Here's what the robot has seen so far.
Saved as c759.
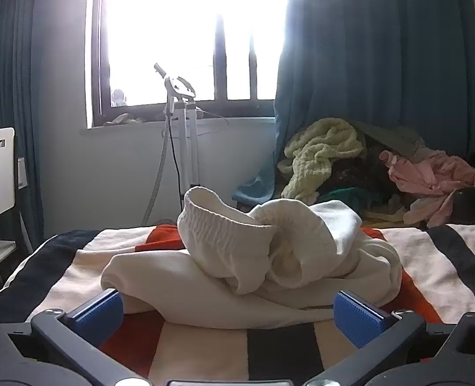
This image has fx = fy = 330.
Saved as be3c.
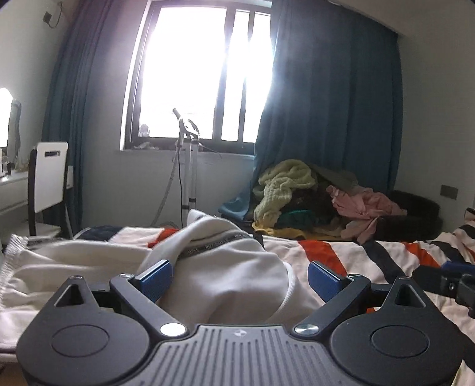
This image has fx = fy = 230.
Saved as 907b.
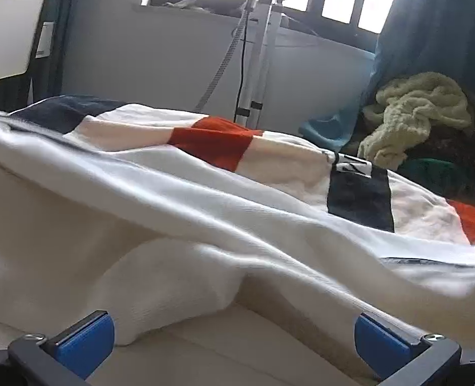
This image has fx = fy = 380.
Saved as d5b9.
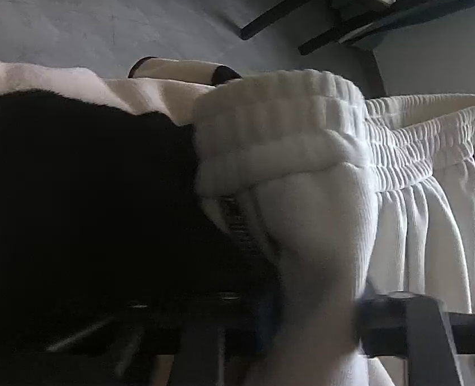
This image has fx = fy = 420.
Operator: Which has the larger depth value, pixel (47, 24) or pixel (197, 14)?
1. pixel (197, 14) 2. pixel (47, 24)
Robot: 1. pixel (197, 14)
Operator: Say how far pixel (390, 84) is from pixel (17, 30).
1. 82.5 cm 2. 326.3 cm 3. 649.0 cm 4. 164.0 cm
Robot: 4. 164.0 cm
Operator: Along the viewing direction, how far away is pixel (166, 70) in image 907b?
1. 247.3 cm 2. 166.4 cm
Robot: 2. 166.4 cm
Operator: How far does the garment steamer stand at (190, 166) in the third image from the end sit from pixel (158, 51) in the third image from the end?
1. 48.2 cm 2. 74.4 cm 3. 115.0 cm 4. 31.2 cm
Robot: 3. 115.0 cm
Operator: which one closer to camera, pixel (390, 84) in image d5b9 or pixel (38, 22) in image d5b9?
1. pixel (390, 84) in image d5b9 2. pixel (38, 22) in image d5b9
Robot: 2. pixel (38, 22) in image d5b9
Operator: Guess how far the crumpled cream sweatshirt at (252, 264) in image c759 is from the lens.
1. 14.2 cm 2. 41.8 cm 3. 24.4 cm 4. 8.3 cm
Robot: 2. 41.8 cm
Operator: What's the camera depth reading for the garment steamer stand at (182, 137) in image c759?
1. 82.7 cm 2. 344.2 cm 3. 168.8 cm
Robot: 3. 168.8 cm
